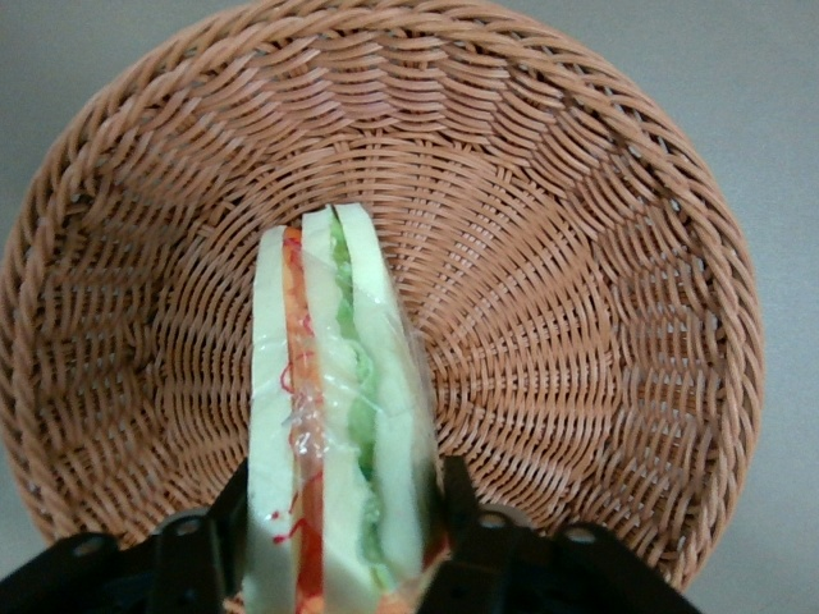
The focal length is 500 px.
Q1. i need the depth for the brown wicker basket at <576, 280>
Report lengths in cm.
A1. 21.8 centimeters

